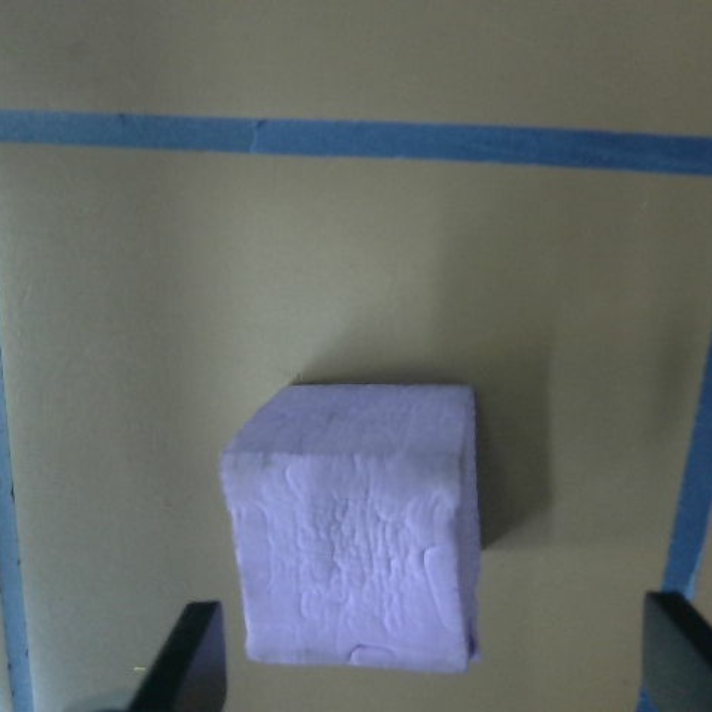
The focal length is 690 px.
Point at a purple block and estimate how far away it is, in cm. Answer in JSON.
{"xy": [353, 527], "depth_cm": 18.3}
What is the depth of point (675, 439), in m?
0.230
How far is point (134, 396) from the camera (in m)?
0.267
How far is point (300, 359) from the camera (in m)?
0.250
